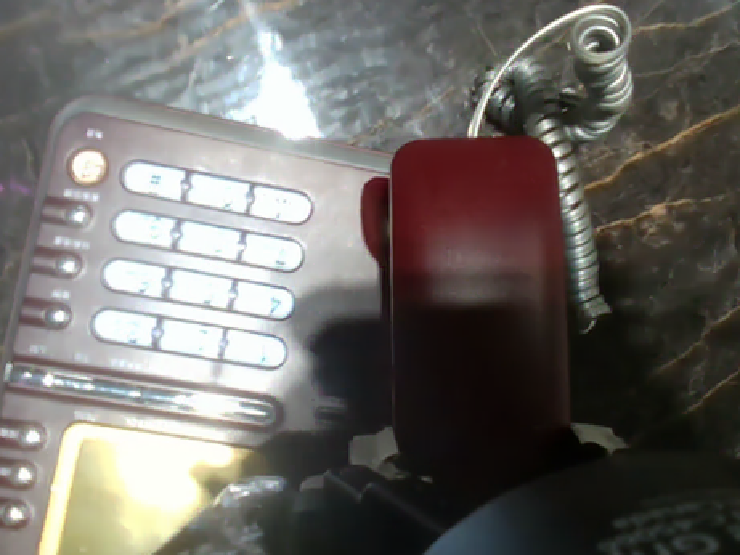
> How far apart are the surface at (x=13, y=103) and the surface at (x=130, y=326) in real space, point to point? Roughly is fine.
4in
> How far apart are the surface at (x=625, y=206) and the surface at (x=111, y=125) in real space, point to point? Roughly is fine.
8in
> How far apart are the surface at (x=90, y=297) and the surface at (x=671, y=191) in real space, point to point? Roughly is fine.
10in
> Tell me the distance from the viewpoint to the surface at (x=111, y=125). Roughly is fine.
10in
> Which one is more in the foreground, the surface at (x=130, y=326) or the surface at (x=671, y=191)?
the surface at (x=130, y=326)
